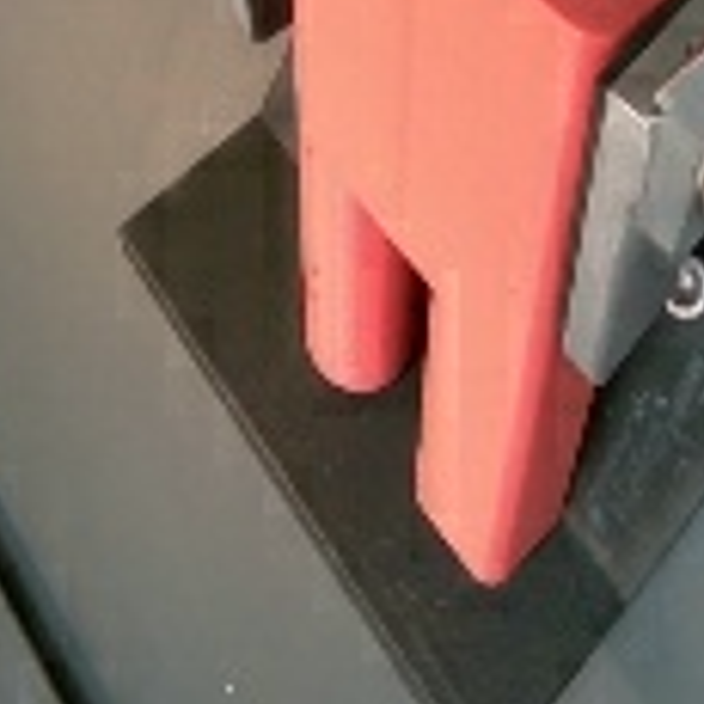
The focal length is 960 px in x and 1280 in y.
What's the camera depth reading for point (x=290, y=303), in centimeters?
about 21.2 centimetres
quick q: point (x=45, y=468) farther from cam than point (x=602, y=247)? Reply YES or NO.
YES
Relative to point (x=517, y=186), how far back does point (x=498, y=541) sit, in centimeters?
about 4.8 centimetres
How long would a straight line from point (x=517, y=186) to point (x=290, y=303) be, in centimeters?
about 9.2 centimetres
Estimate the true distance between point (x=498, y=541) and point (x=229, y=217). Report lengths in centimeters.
about 8.6 centimetres
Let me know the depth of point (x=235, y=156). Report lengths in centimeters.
about 22.6 centimetres
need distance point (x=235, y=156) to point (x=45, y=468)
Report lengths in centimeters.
about 11.6 centimetres
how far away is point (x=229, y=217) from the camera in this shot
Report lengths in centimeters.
about 22.0 centimetres
